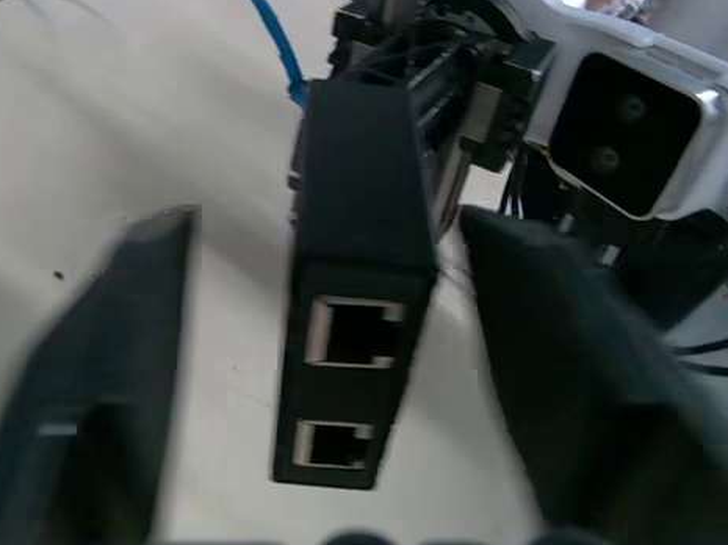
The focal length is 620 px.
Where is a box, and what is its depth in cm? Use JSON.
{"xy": [357, 273], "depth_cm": 7.9}
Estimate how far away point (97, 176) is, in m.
0.275
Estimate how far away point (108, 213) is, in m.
0.263
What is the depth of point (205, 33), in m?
0.429
